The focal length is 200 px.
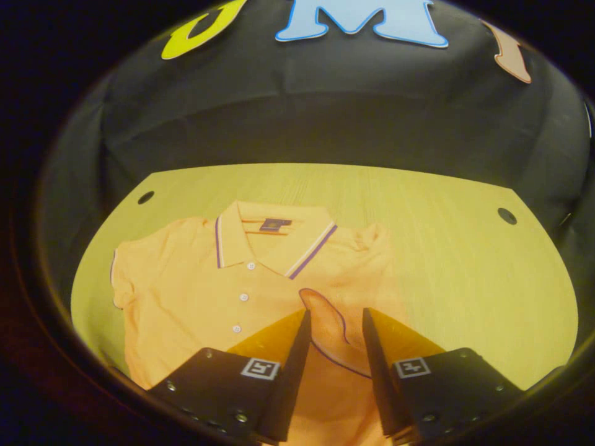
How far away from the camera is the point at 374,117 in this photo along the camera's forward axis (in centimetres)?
32.5

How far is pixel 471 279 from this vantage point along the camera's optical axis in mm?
168

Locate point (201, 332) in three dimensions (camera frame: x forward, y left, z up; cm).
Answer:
(16.8, 11.4, -13.2)

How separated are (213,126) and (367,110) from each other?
0.364m

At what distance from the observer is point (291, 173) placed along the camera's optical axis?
0.388 metres

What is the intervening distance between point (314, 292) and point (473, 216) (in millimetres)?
311

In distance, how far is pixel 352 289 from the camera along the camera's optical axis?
0.182 m

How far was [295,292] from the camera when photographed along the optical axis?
19.7 centimetres

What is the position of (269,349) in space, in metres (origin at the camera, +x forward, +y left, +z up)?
(0.089, 0.020, -0.078)

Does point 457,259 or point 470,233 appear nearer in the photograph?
point 457,259

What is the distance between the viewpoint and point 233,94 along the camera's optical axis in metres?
0.346

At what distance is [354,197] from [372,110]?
21.7 cm

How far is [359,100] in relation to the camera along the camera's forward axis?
1.008 ft

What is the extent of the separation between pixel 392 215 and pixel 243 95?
0.423 metres

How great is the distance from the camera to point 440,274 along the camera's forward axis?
7.31 inches

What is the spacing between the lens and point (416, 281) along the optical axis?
188 mm

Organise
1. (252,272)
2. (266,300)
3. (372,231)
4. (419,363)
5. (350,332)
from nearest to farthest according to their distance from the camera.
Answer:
(419,363)
(350,332)
(266,300)
(252,272)
(372,231)

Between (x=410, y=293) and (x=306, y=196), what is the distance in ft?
0.759

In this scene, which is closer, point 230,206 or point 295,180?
point 230,206

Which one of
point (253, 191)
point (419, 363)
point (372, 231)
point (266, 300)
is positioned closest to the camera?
point (419, 363)

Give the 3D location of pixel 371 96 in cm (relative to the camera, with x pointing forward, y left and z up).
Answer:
(29.5, -12.9, 28.6)

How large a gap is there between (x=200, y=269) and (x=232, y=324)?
9.3 centimetres

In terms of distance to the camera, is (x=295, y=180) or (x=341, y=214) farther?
(x=295, y=180)
